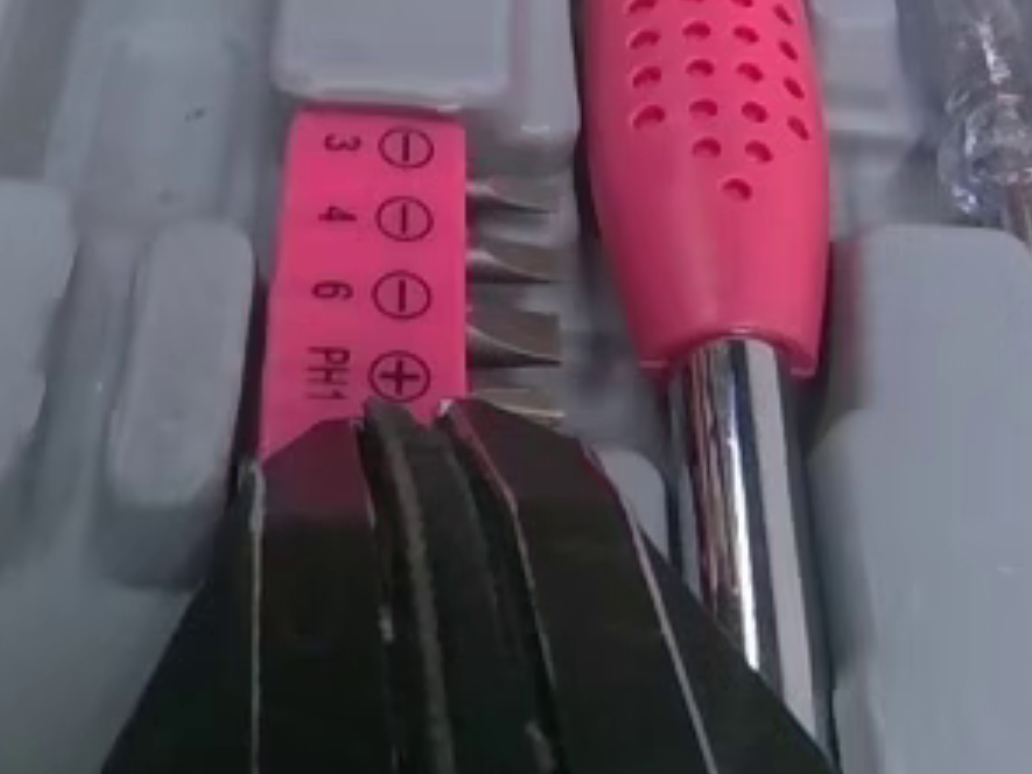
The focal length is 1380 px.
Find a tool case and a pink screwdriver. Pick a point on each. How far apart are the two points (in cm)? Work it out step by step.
Tool case: pixel (12, 439), depth: about 10.2 cm
Pink screwdriver: pixel (701, 106), depth: about 12.1 cm
Difference in the image plane: about 6.3 cm
Depth difference = 12.1 - 10.2 = 1.9 cm
Total distance = sqrt(difference in the image plane^2 + depth difference^2) = sqrt(6.3^2 + 1.9^2) = 6.6 cm
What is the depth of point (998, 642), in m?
0.098
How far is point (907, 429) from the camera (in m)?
0.107
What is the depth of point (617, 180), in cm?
12.1
